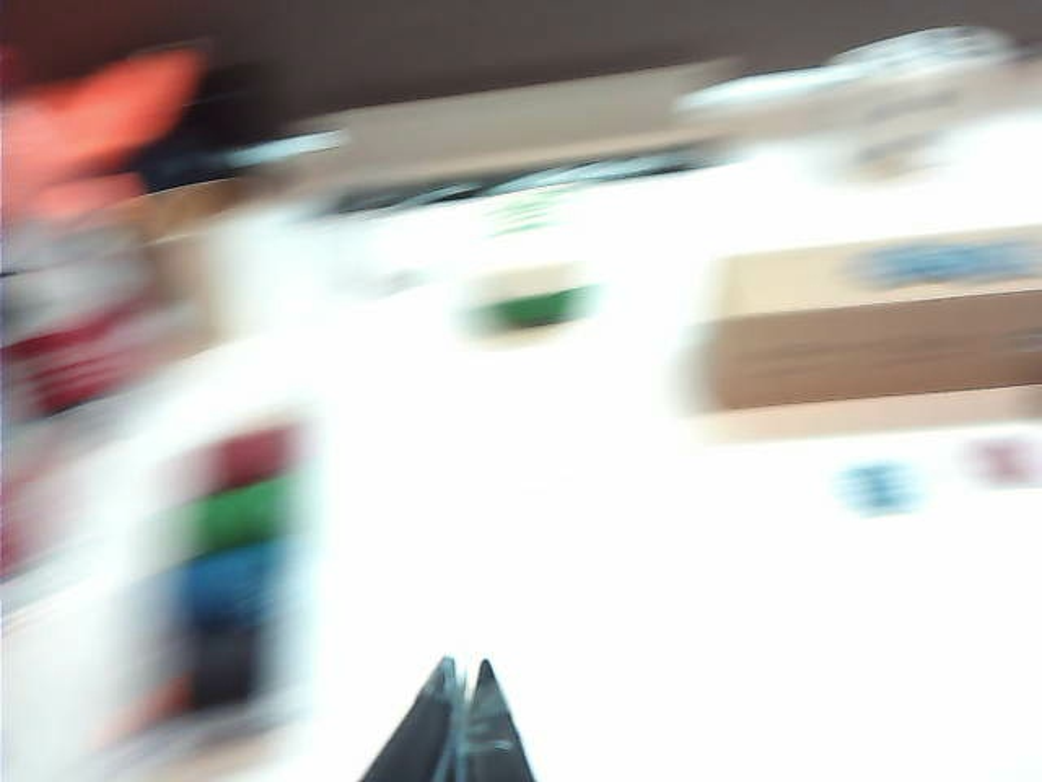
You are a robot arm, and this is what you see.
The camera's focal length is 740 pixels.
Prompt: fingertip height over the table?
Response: approximately 222 mm

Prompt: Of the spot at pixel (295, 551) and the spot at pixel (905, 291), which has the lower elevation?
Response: the spot at pixel (295, 551)

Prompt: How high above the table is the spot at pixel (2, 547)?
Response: approximately 19 mm

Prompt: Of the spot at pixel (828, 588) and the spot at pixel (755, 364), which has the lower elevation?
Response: the spot at pixel (828, 588)

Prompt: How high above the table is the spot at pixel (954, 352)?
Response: approximately 31 mm

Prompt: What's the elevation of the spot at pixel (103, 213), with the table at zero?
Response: approximately 89 mm

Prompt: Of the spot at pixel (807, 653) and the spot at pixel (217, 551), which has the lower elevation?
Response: the spot at pixel (807, 653)

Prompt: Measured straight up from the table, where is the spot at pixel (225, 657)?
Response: approximately 40 mm

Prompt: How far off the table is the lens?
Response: approximately 313 mm

